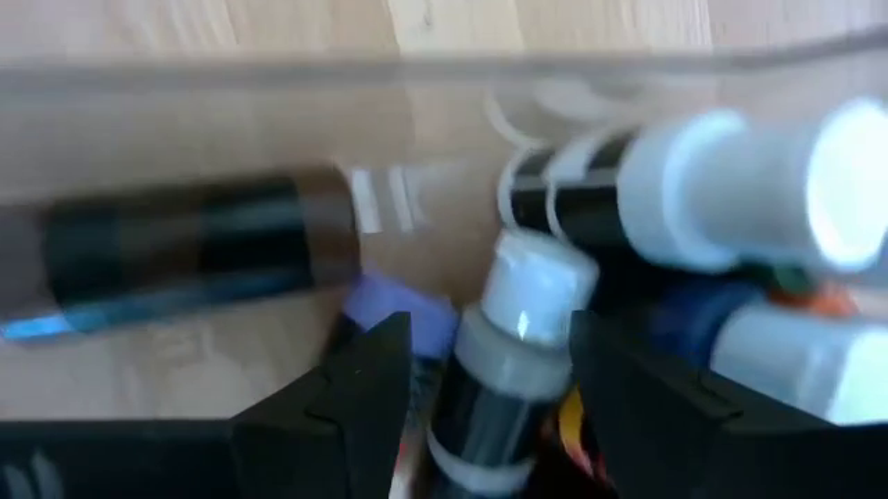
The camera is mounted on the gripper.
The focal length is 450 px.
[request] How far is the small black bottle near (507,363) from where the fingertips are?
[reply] 0.01 m
